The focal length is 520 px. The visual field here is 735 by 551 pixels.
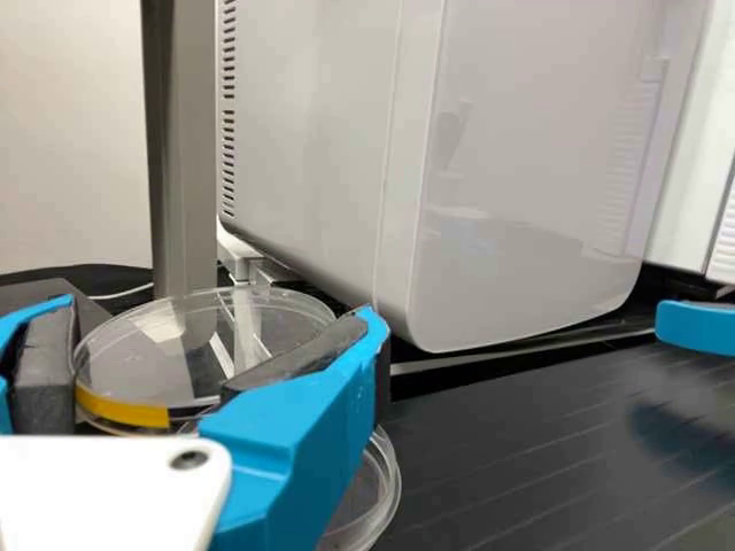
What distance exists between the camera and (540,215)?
1.100 ft

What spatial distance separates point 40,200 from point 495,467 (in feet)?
2.727

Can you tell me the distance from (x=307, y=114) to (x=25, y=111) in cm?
61.6

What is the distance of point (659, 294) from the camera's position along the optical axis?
1.636 feet

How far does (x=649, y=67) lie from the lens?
1.188 feet

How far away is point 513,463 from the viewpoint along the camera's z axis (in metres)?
0.233

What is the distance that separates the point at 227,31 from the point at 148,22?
0.202 metres

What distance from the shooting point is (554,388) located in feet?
1.013

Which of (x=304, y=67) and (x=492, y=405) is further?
(x=304, y=67)

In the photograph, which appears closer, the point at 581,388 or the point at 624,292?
the point at 581,388

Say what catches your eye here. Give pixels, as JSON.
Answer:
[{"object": "held dish", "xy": [231, 346]}]

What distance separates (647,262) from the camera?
480 mm

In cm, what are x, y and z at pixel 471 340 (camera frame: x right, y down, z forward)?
(6.9, 4.4, 33.3)

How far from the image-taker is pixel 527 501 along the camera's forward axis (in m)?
0.208

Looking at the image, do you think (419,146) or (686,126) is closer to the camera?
(419,146)

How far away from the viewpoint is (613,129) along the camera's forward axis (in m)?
0.356

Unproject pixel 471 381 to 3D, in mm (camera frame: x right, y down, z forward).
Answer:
(74, 76, 357)

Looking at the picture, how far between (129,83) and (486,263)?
0.732m
